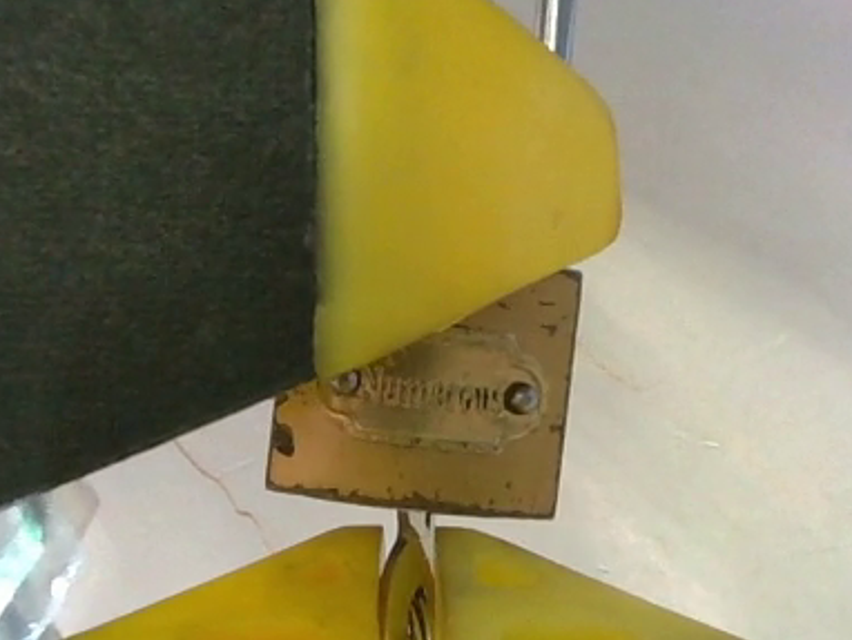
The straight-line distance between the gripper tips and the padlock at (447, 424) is 21mm.
